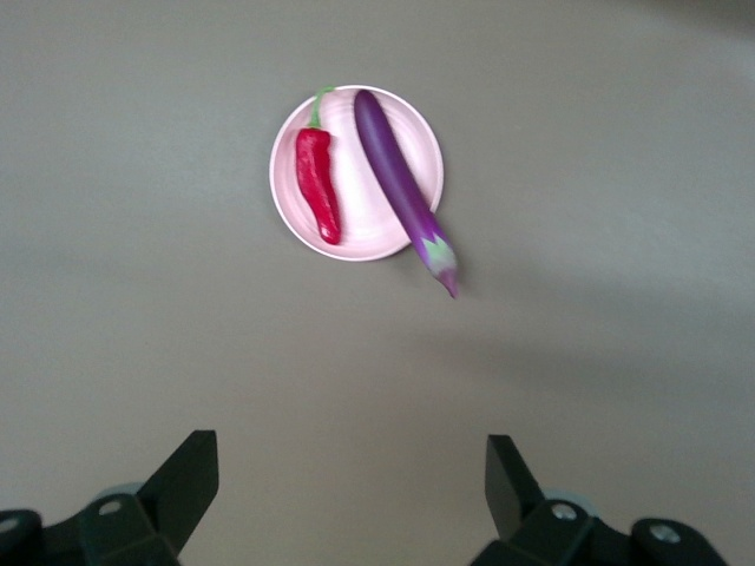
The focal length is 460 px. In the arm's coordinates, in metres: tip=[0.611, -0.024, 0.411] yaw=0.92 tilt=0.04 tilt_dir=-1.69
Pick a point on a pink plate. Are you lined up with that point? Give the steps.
Pink plate: pixel (373, 235)
Where the gripper would land: (383, 302)
Offset right in the image ≈ -0.011 m
Offset up in the image ≈ 0.084 m
Image right, in the arm's axes = (cos(yaw), sin(yaw)) = (cos(0.92), sin(0.92)) = (0.606, 0.796)
Image up, in the arm's axes = (-sin(yaw), cos(yaw)) = (-0.796, 0.606)
Move = offset right × image right + offset up × image up = -0.011 × (0.606, 0.796) + 0.084 × (-0.796, 0.606) = (-0.074, 0.042) m
Goal = tip + move = (0.611, -0.024) + (-0.074, 0.042) = (0.537, 0.018) m
Length of the move = √((-0.074)² + 0.042²) = 0.085 m
Lined up (within 0.02 m)? 0.085 ≥ 0.02, so no
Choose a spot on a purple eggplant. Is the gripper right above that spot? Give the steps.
Purple eggplant: pixel (383, 153)
Where the gripper would land: (383, 302)
Offset right in the image ≈ 0.005 m
Offset up in the image ≈ 0.171 m
Image right, in the arm's axes = (cos(yaw), sin(yaw)) = (cos(0.92), sin(0.92)) = (0.606, 0.796)
Image up, in the arm's axes = (-sin(yaw), cos(yaw)) = (-0.796, 0.606)
Move = offset right × image right + offset up × image up = 0.005 × (0.606, 0.796) + 0.171 × (-0.796, 0.606) = (-0.133, 0.108) m
Goal = tip + move = (0.611, -0.024) + (-0.133, 0.108) = (0.478, 0.084) m
Length of the move = √((-0.133)² + 0.108²) = 0.171 m
Lined up (within 0.02 m)? 0.171 ≥ 0.02, so no
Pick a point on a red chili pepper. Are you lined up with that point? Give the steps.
Red chili pepper: pixel (313, 140)
Where the gripper would land: (383, 302)
Offset right in the image ≈ -0.073 m
Offset up in the image ≈ 0.190 m
Image right, in the arm's axes = (cos(yaw), sin(yaw)) = (cos(0.92), sin(0.92)) = (0.606, 0.796)
Image up, in the arm's axes = (-sin(yaw), cos(yaw)) = (-0.796, 0.606)
Move = offset right × image right + offset up × image up = -0.073 × (0.606, 0.796) + 0.190 × (-0.796, 0.606) = (-0.195, 0.057) m
Goal = tip + move = (0.611, -0.024) + (-0.195, 0.057) = (0.416, 0.033) m
Length of the move = √((-0.195)² + 0.057²) = 0.203 m
Lined up (within 0.02 m)? 0.203 ≥ 0.02, so no
